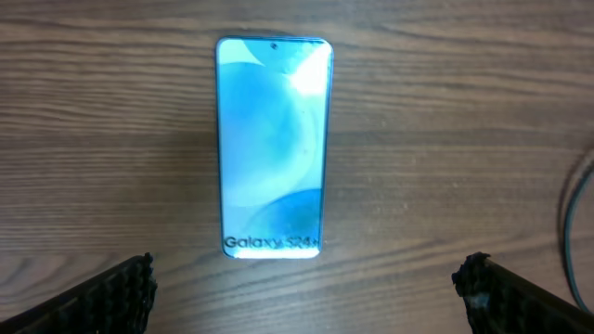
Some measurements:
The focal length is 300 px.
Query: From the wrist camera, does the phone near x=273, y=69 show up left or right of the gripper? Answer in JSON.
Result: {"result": "left"}
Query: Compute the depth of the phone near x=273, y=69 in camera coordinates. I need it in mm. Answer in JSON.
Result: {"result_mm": 194}
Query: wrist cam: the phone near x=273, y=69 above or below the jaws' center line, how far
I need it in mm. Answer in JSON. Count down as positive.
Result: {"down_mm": -44}
